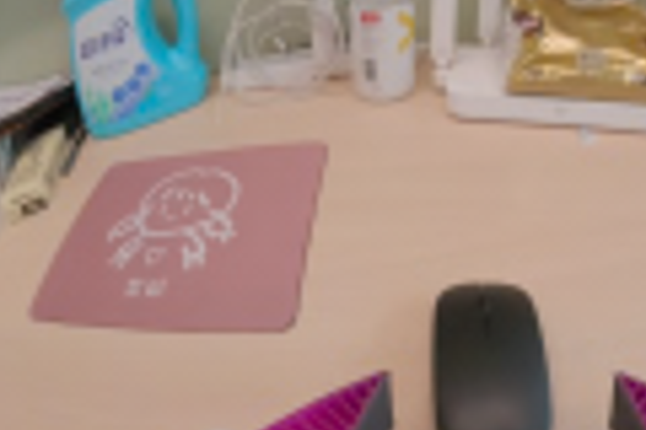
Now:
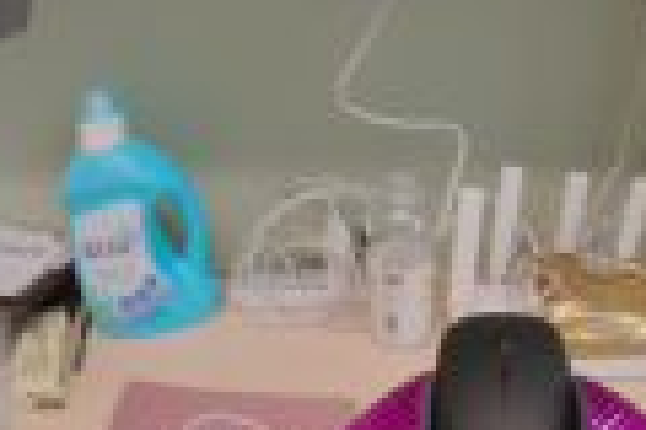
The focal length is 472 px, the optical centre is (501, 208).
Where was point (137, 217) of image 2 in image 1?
[132, 7]
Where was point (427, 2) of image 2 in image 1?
out of view
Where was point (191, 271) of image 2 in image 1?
[181, 57]
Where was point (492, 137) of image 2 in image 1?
out of view
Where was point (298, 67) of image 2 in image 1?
out of view
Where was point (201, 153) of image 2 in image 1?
out of view
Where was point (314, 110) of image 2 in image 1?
out of view
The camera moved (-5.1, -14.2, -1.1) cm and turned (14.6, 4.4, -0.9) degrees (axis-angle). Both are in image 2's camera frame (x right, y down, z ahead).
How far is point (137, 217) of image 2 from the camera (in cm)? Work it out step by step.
Same point in image 1: (132, 7)
Lens distortion: too large to triangulate
Estimated depth ≈ 37.2 cm
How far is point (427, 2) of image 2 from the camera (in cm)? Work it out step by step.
Same point in image 1: out of view, so can't triangulate
Estimated depth ≈ 48.0 cm
